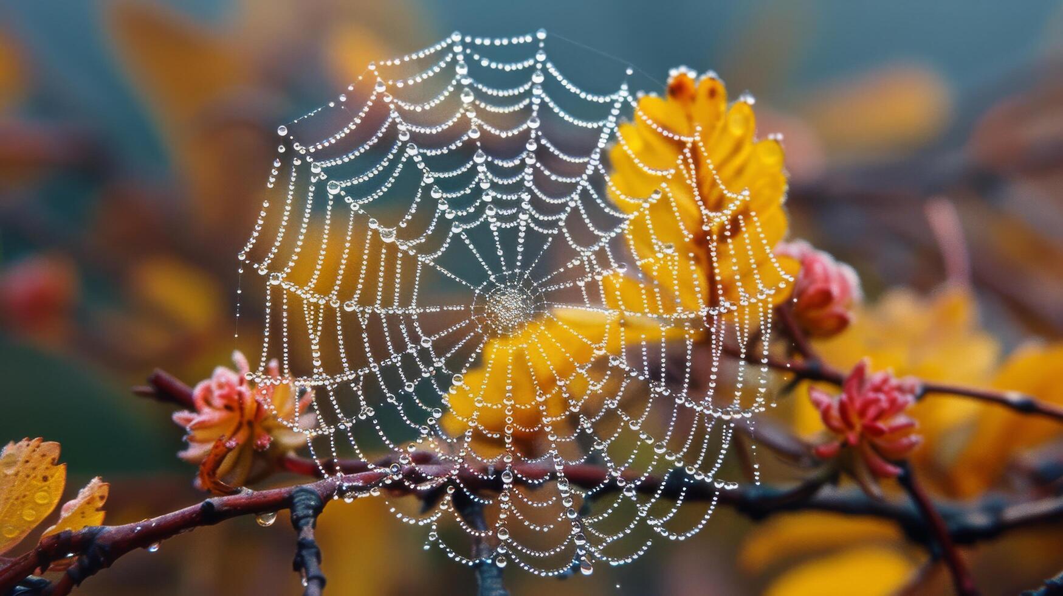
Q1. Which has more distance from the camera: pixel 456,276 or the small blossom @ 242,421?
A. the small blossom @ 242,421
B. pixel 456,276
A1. B

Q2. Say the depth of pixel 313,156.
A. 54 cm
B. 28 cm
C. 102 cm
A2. B

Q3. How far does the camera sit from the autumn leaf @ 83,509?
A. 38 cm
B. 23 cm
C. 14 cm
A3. B

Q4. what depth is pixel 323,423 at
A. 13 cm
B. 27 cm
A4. B

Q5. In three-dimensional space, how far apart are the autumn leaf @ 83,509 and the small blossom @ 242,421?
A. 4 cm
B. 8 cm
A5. A

